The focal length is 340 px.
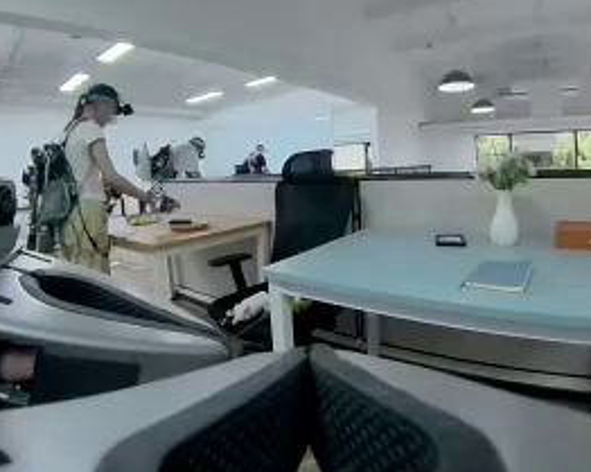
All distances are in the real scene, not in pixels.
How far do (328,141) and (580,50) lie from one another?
4.882m

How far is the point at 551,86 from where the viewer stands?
5.016 metres

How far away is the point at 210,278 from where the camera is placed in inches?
95.96

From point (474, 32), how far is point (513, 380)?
5.120 metres

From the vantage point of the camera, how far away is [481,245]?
1.151 metres

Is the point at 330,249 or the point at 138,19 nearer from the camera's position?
the point at 330,249

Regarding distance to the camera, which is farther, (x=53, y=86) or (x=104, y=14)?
(x=53, y=86)

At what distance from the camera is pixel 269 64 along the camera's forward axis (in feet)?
10.807

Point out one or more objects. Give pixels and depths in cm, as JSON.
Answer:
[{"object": "small blue book", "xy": [501, 274], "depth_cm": 81.2}]

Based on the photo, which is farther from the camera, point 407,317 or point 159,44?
point 159,44

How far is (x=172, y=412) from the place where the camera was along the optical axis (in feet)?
0.245

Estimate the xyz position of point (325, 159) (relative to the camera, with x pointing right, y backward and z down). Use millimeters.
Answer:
(147, -1618, -370)

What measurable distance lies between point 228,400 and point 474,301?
763 mm

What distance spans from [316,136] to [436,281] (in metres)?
5.477

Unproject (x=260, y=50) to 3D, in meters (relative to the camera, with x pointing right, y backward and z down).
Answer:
(-0.382, -3.185, -1.896)

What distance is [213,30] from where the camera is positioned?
8.979 ft

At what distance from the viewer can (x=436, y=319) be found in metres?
0.761

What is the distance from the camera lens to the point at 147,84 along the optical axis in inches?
190.76
